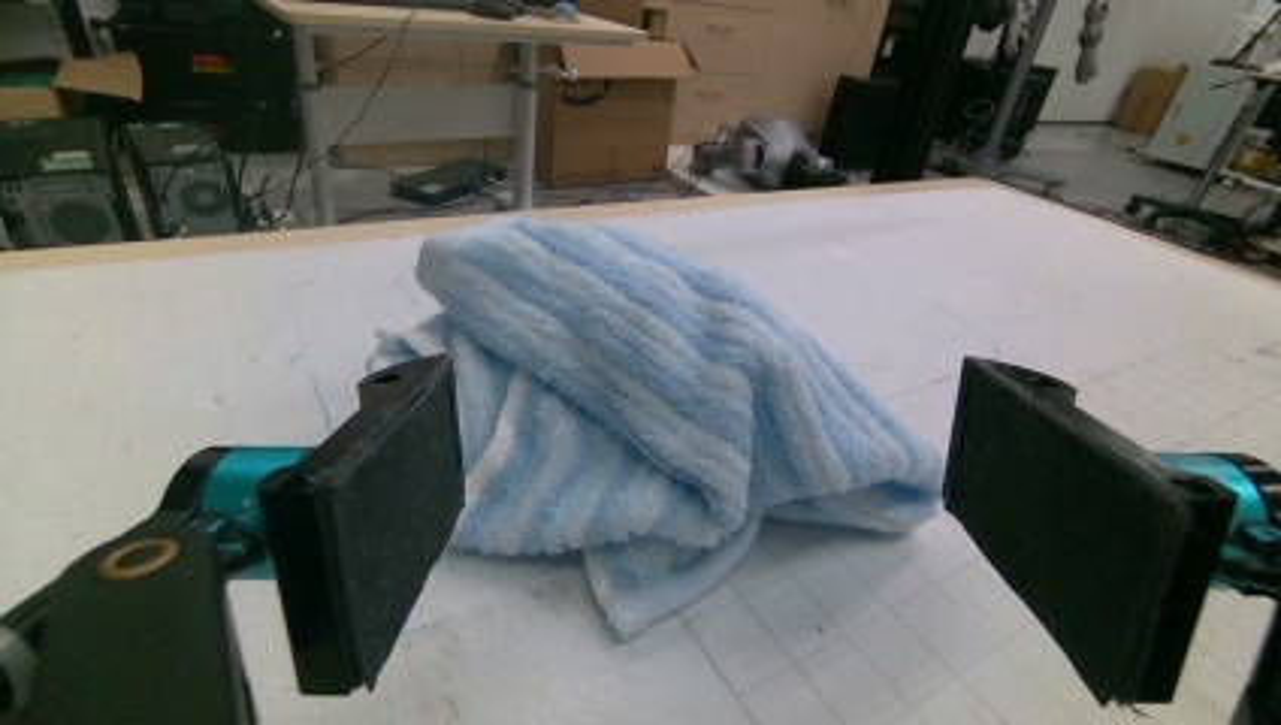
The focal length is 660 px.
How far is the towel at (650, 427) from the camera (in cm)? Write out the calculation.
Physical size ≈ 9.3 cm
Edges: (583, 552), (732, 278)
Size in pixels = sqrt((732 - 583)^2 + (552 - 278)^2) = 312 px
Depth = focal length * physical size / size in pixels = 660 * 9.3 / 312 = 19.7 cm
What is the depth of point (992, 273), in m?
0.45
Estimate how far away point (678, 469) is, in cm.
18.0
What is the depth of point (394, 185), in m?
2.20
